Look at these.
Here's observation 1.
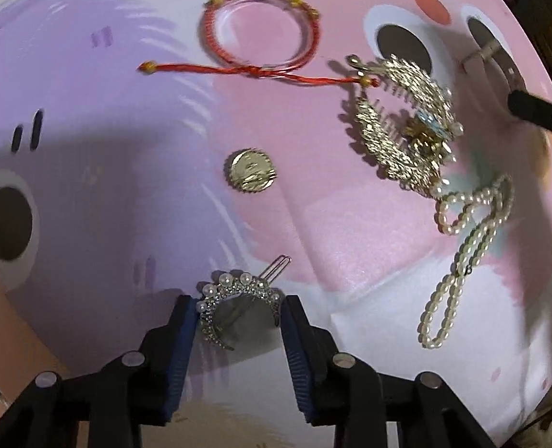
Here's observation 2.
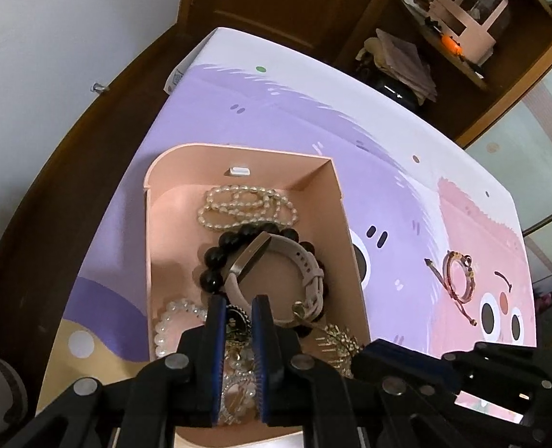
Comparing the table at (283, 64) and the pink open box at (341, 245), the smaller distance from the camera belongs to the pink open box.
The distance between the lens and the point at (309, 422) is 6.3 cm.
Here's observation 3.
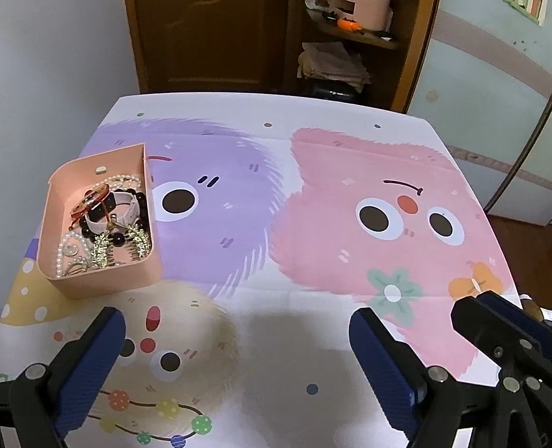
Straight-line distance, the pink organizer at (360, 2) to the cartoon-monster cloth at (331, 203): 90.4 cm.
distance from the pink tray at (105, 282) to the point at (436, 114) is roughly 120.0 cm
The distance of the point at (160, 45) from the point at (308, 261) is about 161.3 cm.
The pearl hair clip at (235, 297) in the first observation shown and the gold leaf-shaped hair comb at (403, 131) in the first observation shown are 11.3 cm apart.
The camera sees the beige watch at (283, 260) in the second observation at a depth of 21.4 cm.
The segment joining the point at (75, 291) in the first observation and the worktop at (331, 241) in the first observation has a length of 11.8 cm.
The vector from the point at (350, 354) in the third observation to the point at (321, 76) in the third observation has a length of 118.7 cm.
